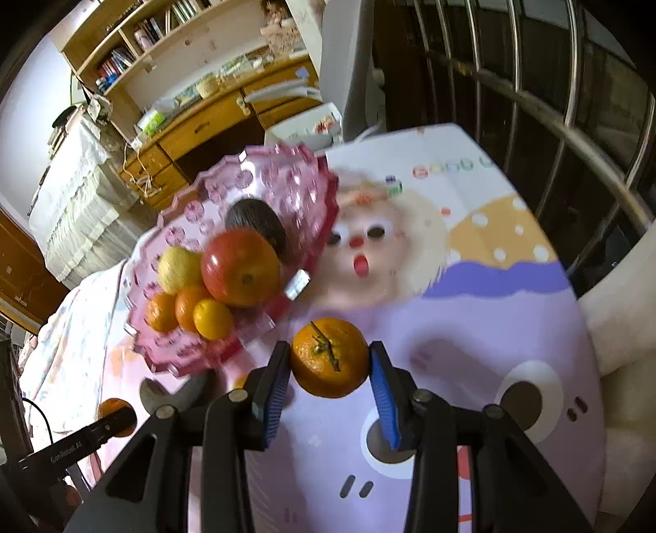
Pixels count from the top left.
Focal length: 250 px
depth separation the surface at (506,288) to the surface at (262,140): 1116 mm
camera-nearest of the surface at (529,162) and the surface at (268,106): the surface at (529,162)
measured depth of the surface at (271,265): 200 mm
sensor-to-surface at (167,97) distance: 1000 mm
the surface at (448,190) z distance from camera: 238 mm
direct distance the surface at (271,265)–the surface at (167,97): 1702 mm
